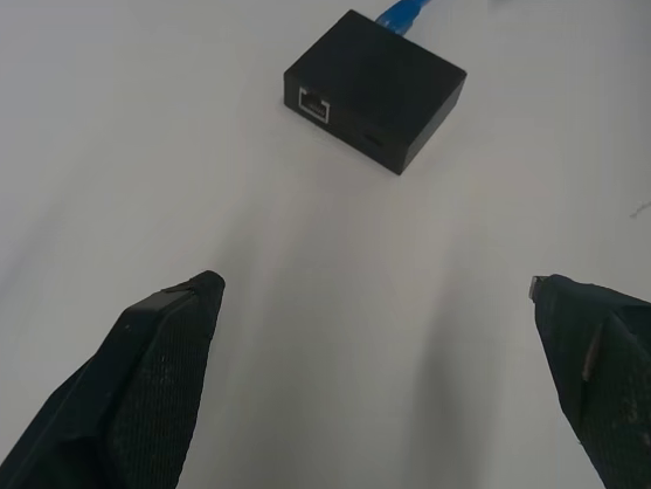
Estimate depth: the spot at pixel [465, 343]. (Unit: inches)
5.9

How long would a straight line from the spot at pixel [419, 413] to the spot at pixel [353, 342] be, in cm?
3.0

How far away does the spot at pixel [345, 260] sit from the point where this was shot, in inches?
6.3

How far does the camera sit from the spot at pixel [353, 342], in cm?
14.8

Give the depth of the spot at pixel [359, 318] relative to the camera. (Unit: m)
0.152

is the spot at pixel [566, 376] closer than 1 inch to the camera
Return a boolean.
False

